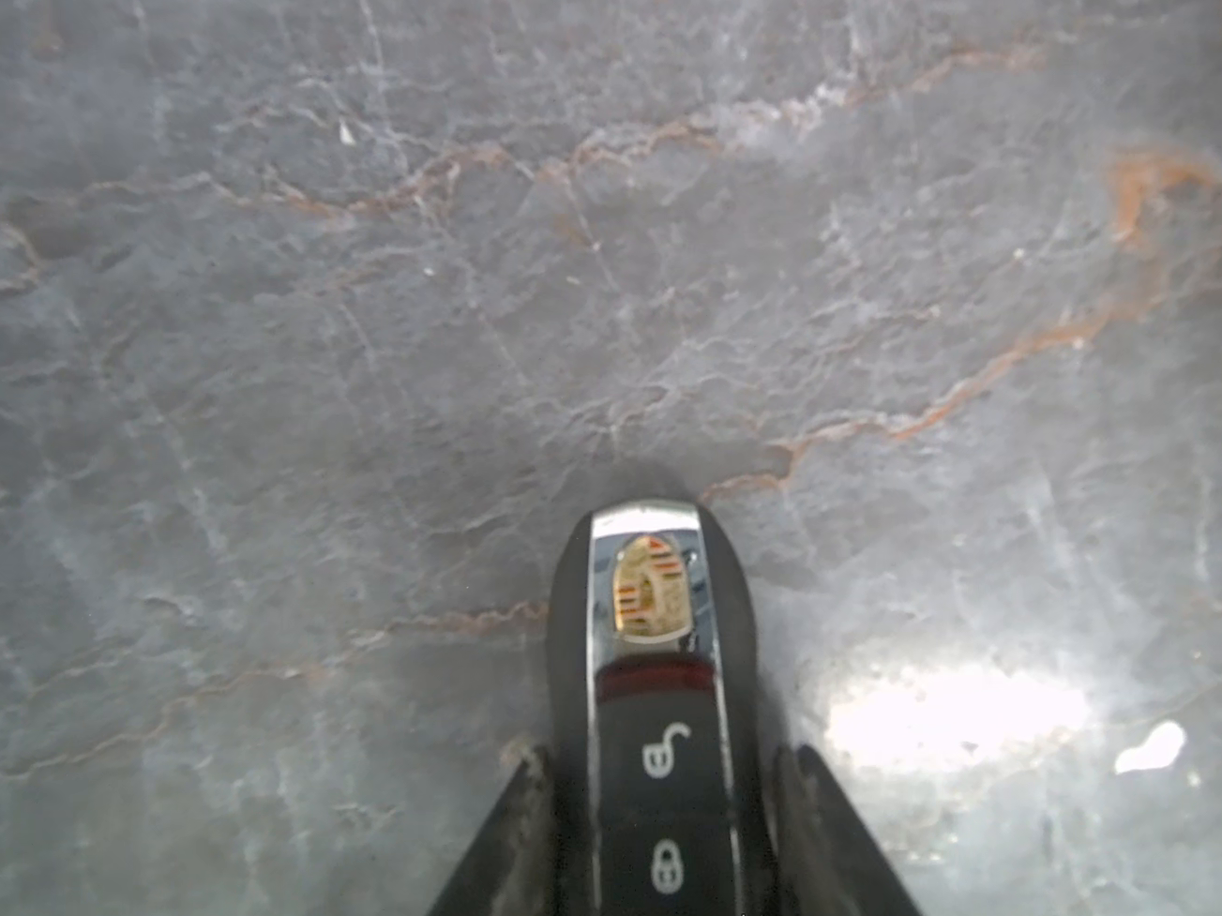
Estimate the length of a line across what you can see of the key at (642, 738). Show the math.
True span ≈ 2.6 cm
Opposite edges: (554, 741), (755, 735)
Span in the image = √((755 - 554)² + (741 - 735)²) = 201 px
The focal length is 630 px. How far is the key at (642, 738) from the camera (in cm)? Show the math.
Distance from the camera = focal length × true span / span in the image = 630 × 2.6 / 201 = 8.1 cm
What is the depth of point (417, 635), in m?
0.095
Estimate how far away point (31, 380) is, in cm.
9.2
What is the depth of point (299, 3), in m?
0.091
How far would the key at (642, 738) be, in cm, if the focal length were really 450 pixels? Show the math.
Distance from the camera = focal length × true span / span in the image = 450 × 2.6 / 201 = 5.8 cm
